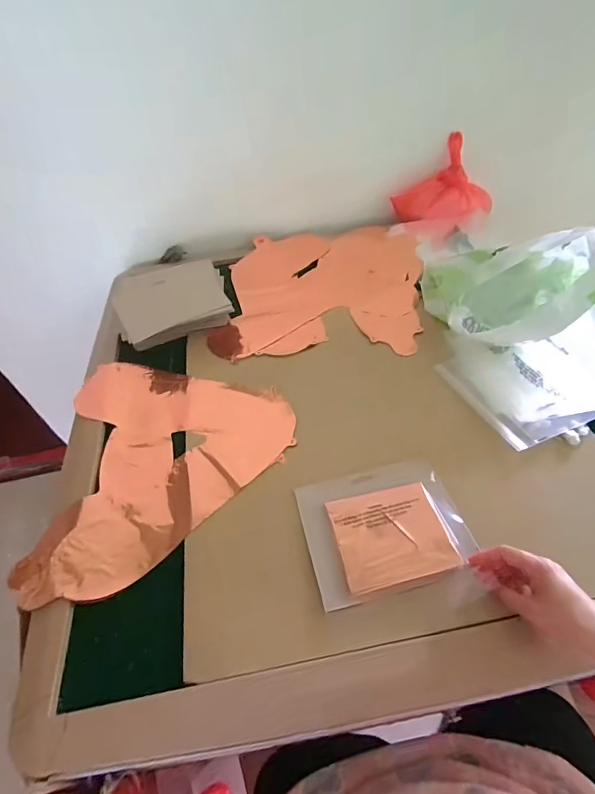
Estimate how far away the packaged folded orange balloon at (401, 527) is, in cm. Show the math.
Endpoints: (311, 564), (467, 525)
Real span: about 20.3 cm
Span in the image = sqrt((467 - 311)^2 + (564 - 525)^2) = 161 px
Focal length: about 410 px
Distance from the camera = focal length * real span / span in the image = 410 * 20.3 / 161 = 51.7 cm
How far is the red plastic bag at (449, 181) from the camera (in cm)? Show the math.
Endpoints: (398, 222), (479, 186)
Real span: about 20.8 cm
Span in the image = sqrt((479 - 398)^2 + (222 - 186)^2) = 89 px
Distance from the camera = focal length * real span / span in the image = 410 * 20.8 / 89 = 95.8 cm
